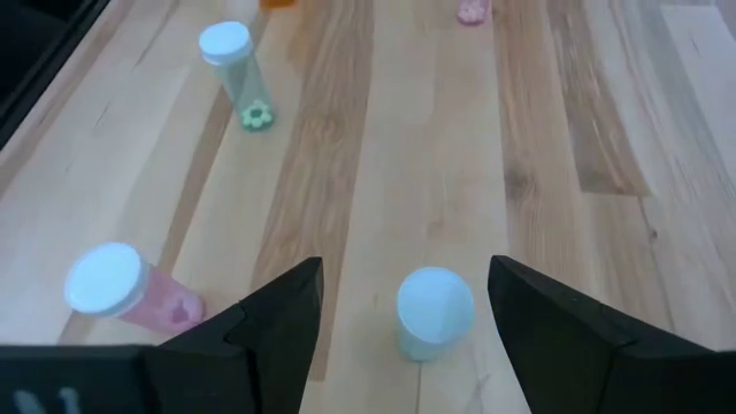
To put a marker next to the green medicine bottle located at (x=225, y=44) on the side nearest the cap located at (x=106, y=285), should it go on the right or left of the green medicine bottle located at (x=225, y=44) in the photo?
=> left
To tow the cap located at (x=106, y=285) closer to the centre of the photo, which side of it should the rope be tied to, left or right?
=> right
Which half of the photo should I crop off to keep the green medicine bottle located at (x=225, y=44), right or left?
=> right
In a depth map coloured red for near and blue for far, would the cap located at (x=106, y=285) be bluer than the green medicine bottle located at (x=225, y=44)?
=> no
